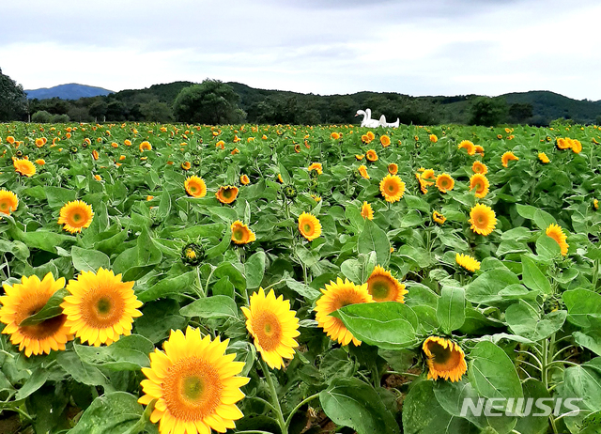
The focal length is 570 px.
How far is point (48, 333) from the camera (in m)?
1.21
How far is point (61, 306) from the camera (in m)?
1.18
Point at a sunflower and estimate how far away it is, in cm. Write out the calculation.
Location: (100, 306)
Opposite edges: (67, 289), (132, 320)
Size in the image = √((132 − 67)² + (320 − 289)²) = 72 px
Real size ≈ 15.2 cm
Depth = focal length × real size / size in the image = 570 × 15.2 / 72 = 120.3 cm
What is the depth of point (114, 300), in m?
1.22
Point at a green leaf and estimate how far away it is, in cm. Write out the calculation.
Location: (381, 323)
Opposite edges: (331, 314), (415, 331)
Size in the image = √((415 − 331)² + (331 − 314)²) = 86 px
Real size ≈ 16.6 cm
Depth = focal length × real size / size in the image = 570 × 16.6 / 86 = 110.0 cm
